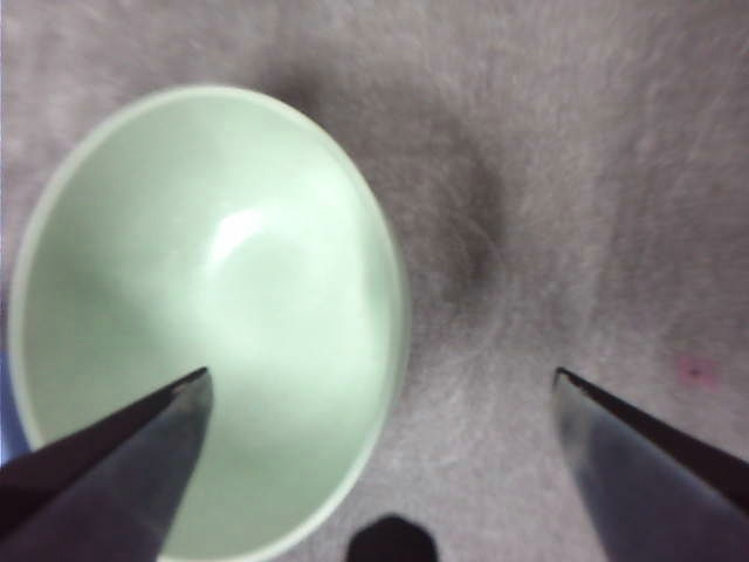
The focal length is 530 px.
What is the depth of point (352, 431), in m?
0.156
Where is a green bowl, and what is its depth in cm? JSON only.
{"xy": [208, 233], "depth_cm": 20.3}
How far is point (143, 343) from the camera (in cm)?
18.1
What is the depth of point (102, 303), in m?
0.170
